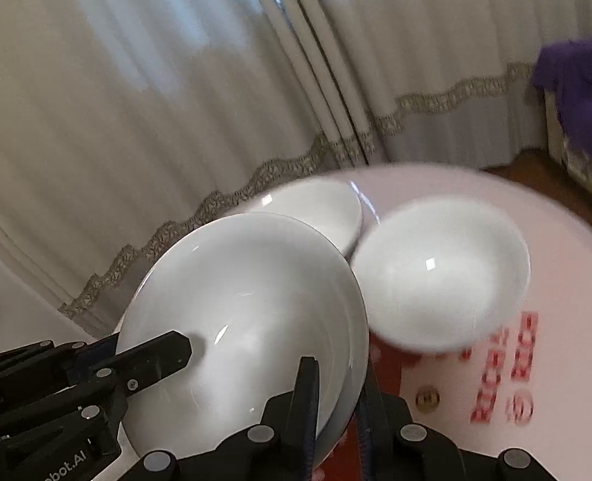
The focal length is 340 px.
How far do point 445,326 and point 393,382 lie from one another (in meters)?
0.051

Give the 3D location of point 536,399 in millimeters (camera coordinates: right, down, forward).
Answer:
(144, 93, 150)

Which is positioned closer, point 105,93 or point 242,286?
point 242,286

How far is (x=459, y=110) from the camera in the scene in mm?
1002

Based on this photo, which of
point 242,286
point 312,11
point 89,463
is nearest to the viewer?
point 89,463

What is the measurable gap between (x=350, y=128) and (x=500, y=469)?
0.977m

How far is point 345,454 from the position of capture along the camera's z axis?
0.602ft

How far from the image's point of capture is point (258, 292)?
5.66 inches

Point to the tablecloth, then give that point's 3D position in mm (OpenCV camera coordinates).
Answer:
[587, 414], at (171, 98, 125)

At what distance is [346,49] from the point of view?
819mm

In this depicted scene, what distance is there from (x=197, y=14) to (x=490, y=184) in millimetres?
821

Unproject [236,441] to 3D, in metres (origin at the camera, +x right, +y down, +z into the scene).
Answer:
(-0.015, 0.045, 0.068)

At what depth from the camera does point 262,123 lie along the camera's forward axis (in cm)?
94.1

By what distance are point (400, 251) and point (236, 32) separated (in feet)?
2.660

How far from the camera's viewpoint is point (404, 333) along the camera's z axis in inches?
7.12

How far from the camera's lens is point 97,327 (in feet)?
4.291

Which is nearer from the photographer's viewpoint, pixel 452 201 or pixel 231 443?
pixel 231 443

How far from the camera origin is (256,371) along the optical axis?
13.6cm
